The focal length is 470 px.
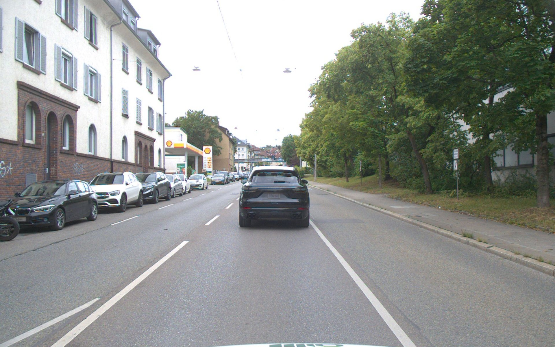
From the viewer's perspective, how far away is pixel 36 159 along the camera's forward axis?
2070 cm

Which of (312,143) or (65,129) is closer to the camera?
(65,129)

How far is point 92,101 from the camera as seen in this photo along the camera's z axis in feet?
89.5

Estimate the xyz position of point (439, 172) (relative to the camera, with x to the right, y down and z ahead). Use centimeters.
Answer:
(818, 9, 2426)

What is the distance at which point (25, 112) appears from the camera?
19625 mm

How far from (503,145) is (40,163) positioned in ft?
65.6

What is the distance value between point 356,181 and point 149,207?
1047 inches

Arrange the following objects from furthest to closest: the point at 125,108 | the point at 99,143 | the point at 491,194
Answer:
the point at 125,108, the point at 99,143, the point at 491,194

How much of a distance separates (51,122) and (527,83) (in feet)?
66.4

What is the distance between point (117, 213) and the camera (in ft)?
63.6

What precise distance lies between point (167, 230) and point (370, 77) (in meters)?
14.6

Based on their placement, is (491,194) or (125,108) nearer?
(491,194)

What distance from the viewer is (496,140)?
18.9 m

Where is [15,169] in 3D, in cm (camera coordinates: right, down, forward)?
(-1078, -5, 1887)

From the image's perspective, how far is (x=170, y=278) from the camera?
6.78 metres

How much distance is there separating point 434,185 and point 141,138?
76.8 ft

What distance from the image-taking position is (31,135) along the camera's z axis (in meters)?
20.6

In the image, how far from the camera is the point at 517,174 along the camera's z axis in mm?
22247

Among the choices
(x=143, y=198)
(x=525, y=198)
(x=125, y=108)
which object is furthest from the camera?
(x=125, y=108)

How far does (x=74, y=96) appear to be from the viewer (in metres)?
24.7

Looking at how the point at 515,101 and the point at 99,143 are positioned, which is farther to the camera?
the point at 99,143

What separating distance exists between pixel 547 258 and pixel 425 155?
45.0 feet

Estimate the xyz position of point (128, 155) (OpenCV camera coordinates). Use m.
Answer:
(-11.23, -1.06, 34.10)
